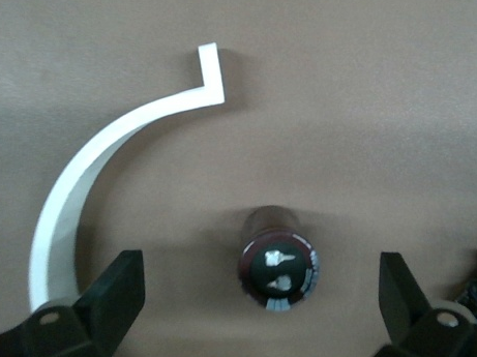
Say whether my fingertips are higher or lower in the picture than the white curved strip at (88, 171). Lower
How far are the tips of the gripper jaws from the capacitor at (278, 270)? 21 millimetres
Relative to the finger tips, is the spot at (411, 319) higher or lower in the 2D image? Lower
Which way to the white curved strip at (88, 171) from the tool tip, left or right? Left
